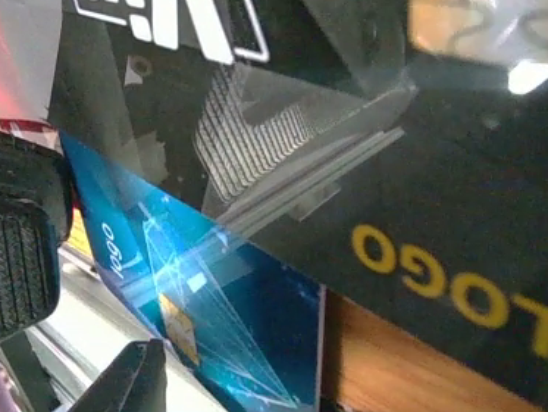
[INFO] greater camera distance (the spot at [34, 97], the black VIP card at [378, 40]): The spot at [34, 97].
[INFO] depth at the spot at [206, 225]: 0.064 m.
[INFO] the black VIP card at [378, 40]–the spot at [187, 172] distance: 0.030 m.
